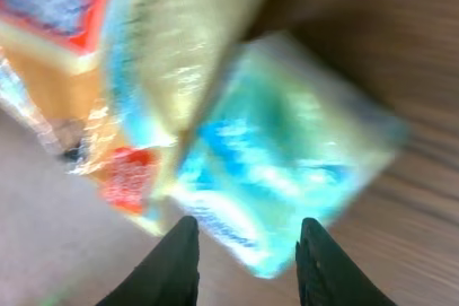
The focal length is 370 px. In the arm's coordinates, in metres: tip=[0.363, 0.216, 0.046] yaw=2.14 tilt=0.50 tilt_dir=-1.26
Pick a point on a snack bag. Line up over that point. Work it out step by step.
Snack bag: pixel (299, 140)
Going straight down, the gripper lands at: (285, 189)
Error right in the image ≈ 0.004 m
Error up in the image ≈ 0.017 m
Image right, in the arm's axes = (cos(yaw), sin(yaw)) = (cos(2.14), sin(2.14)) = (-0.539, 0.842)
Image up, in the arm's axes = (-sin(yaw), cos(yaw)) = (-0.842, -0.539)
Move = error right * image right + error up * image up = 0.004 * (-0.539, 0.842) + 0.017 * (-0.842, -0.539) = (-0.016, -0.006) m
Goal = tip + move = (0.363, 0.216) + (-0.016, -0.006) = (0.347, 0.210) m
Length of the move = sqrt((-0.016)^2 + (-0.006)^2) = 0.017 m
Lined up before the move (within 0.02 m)? 0.017 < 0.02, so yes
